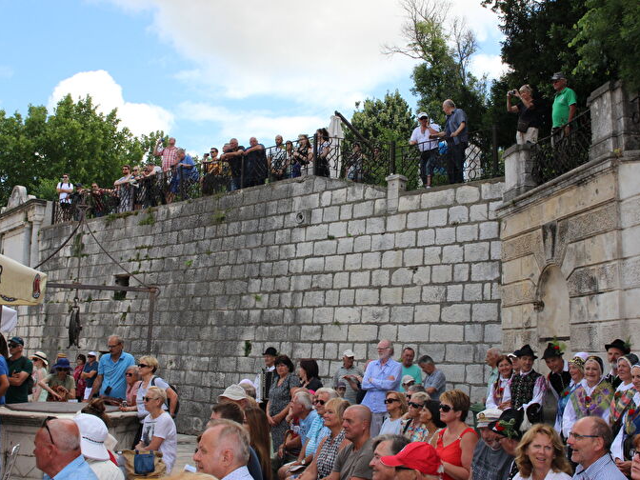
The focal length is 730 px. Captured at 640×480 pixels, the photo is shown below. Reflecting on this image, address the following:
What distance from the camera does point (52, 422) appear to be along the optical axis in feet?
13.5

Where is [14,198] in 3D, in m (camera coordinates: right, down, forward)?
(-9.13, -1.24, 22.03)

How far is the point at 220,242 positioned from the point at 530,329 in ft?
24.5

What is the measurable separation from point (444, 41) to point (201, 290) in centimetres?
1438

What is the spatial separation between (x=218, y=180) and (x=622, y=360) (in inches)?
433

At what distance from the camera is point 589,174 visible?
322 inches

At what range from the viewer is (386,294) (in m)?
11.8

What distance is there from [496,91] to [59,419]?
1338cm

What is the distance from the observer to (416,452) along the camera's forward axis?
452 centimetres

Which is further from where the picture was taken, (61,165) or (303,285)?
(61,165)

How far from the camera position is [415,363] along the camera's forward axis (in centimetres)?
1060

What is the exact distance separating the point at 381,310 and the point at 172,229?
247 inches

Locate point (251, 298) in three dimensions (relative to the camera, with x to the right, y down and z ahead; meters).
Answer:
(-1.30, 1.12, 14.07)

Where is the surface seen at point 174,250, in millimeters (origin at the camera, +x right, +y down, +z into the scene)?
(-3171, 218, 16059)

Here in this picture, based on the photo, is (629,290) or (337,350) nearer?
(629,290)

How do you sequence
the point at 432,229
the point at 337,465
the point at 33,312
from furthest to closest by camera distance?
the point at 33,312 → the point at 432,229 → the point at 337,465

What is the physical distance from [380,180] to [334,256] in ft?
5.39

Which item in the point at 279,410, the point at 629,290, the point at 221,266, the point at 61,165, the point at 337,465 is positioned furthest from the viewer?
the point at 61,165

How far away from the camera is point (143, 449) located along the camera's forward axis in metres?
6.22

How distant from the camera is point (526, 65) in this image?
14115 mm

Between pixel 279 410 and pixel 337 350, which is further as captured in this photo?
pixel 337 350

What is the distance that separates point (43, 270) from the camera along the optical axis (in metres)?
19.9

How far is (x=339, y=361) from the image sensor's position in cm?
1229
